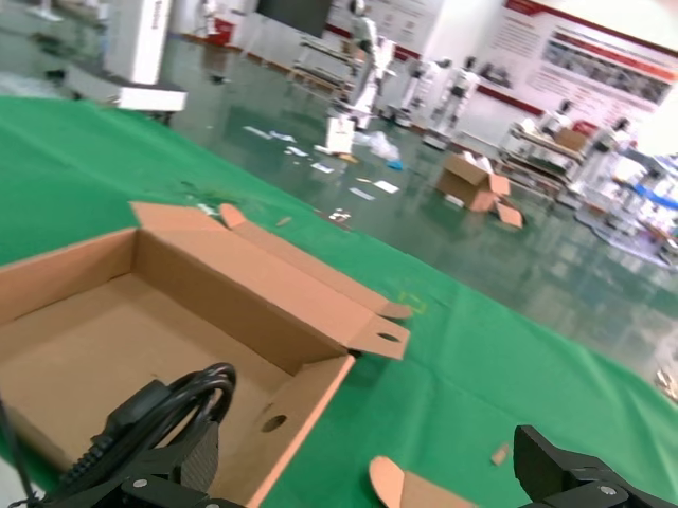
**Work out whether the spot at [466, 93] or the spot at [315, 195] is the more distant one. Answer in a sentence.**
It's the spot at [466, 93].

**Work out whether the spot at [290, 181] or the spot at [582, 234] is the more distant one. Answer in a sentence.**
It's the spot at [582, 234].

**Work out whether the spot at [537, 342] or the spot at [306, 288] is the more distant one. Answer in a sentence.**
It's the spot at [537, 342].

